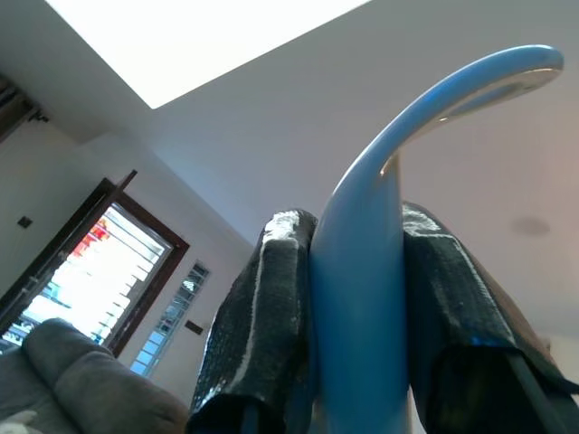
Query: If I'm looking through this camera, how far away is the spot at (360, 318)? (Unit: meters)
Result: 0.068 meters
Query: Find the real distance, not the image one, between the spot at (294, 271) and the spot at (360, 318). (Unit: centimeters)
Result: 1.5 centimeters
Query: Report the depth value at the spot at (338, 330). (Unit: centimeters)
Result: 6.9 centimeters
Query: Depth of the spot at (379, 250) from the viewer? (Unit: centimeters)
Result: 6.9 centimeters
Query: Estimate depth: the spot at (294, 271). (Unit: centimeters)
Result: 6.7 centimeters
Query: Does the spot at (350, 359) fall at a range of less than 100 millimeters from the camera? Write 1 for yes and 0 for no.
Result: 1
